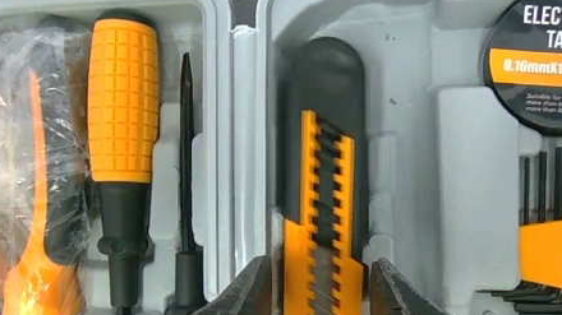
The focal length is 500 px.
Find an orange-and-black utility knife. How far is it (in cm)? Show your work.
Pixel: (325, 111)
Edges: (284, 276), (363, 277)
Span in pixels = √((363 - 284)² + (277 - 276)²) = 79 px
Physical span ≈ 2.4 cm
Distance from the camera = focal length × physical span / span in pixels = 500 × 2.4 / 79 = 15.2 cm
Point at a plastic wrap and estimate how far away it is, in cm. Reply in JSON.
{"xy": [4, 177], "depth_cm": 16.6}
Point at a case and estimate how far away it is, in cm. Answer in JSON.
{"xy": [419, 18], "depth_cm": 16.3}
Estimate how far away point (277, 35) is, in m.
0.16
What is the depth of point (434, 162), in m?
0.16
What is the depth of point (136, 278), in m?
0.17
